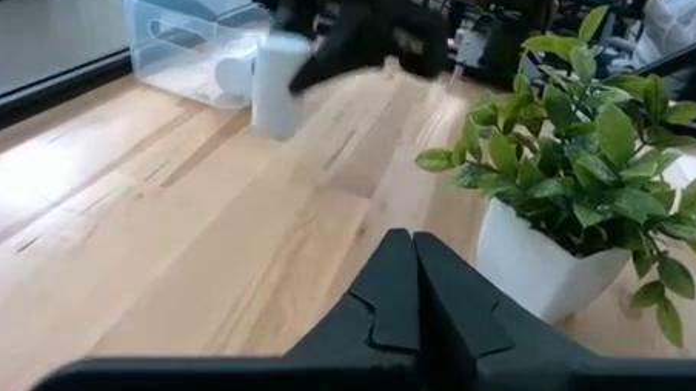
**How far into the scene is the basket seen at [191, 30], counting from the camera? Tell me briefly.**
Looks like 45.9 centimeters.

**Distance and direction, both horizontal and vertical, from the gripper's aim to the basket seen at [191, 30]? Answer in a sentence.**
Move 17.8 centimeters to the left and 2.2 centimeters up.

